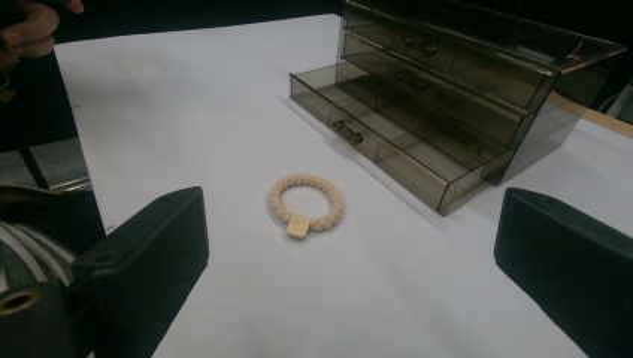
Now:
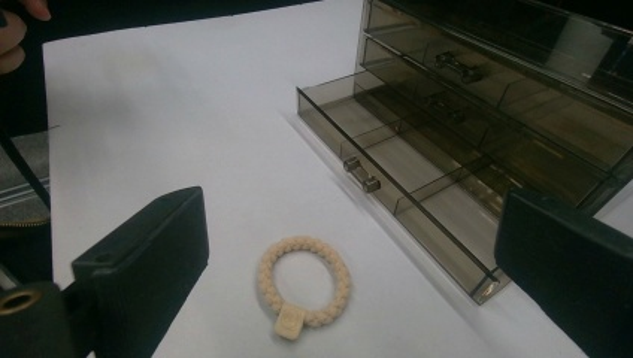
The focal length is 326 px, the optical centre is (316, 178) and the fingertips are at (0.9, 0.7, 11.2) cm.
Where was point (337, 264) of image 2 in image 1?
[332, 190]
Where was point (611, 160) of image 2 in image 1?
[525, 101]
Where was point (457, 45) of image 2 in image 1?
[416, 29]
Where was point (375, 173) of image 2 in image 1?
[358, 130]
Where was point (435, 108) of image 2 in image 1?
[403, 80]
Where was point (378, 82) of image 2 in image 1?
[357, 70]
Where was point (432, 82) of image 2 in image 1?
[399, 62]
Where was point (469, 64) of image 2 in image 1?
[426, 42]
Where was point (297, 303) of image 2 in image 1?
[303, 215]
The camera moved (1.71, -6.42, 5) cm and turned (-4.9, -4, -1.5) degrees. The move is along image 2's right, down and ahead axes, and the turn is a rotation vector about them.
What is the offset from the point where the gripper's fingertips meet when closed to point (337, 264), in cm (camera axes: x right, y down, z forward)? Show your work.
In image 1: (332, 190)
Lens distortion: small
With the camera's turn undone = (332, 190) rotated by (4.9, 4, 1.5) degrees = (355, 163)
Shift in y = 163 − 264 = -101 px
Pixels from centre = 163 − 178 = -15 px
Depth = (focal length × move down − pixels from centre × move ahead) / shift = (326 × (-6.42) − (-15) × 5) / (-101) = (-2092.92 − (-75)) / (-101) = -2017.92 / (-101) = 20.0 cm
Right of the camera = (x − centre x) × depth / focal length = (337 − 316) × 20.0 / 326 = 1.3 cm
Down from the camera = (y − centre y) × depth / focal length = (264 − 178) × 20.0 / 326 = 5.3 cm
Offset = (right, down, depth) − fingertips = (1.3, 5.3, 20.0) − (0.9, 0.7, 11.2) = (0.4, 4.6, 8.8) cm
Is that point where the fingertips would close? no
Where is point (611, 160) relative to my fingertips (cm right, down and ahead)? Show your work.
In image 1: (525, 101)
Lens distortion: small
With the camera's turn undone = (525, 101) rotated by (4.9, 4, 1.5) degrees = (567, 72)
Shift in y = 72 − 160 = -88 px
Pixels from centre = 72 − 178 = -106 px
Depth = (focal length × move down − pixels from centre × move ahead) / shift = (326 × (-6.42) − (-106) × 5) / (-88) = (-2092.92 − (-530)) / (-88) = -1562.92 / (-88) = 17.8 cm
Right of the camera ≈ 16.3 cm
Down from the camera ≈ -1.0 cm
Offset = (right, down, depth) − fingertips = (16.3, -1.0, 17.8) − (0.9, 0.7, 11.2) = (15.4, -1.7, 6.6) cm
Is that point where the fingertips would close? no
